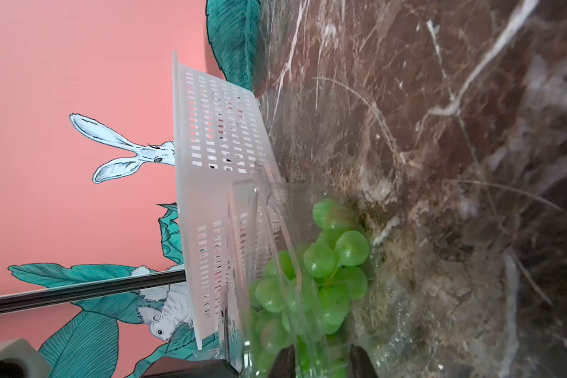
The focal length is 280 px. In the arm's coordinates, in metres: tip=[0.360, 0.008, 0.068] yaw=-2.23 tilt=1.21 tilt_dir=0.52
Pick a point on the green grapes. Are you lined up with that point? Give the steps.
Green grapes: at (329, 262)
Going straight down, the gripper lands at: (449, 325)
Gap right in the image: about -0.055 m
Gap up in the image: about 0.012 m
Image right, in the arm's axes = (cos(yaw), sin(yaw)) = (cos(-2.23), sin(-2.23)) = (-0.612, -0.790)
Image up, in the arm's axes = (-sin(yaw), cos(yaw)) = (0.790, -0.612)
Move = gap right * image right + gap up * image up = -0.055 * (-0.612, -0.790) + 0.012 * (0.790, -0.612) = (0.043, 0.036) m
Target = tip + move = (0.360, 0.008) + (0.043, 0.036) = (0.403, 0.044) m
Distance to move = sqrt(0.043^2 + 0.036^2) = 0.056 m
Lined up (within 0.02 m)? 0.056 >= 0.02, so no
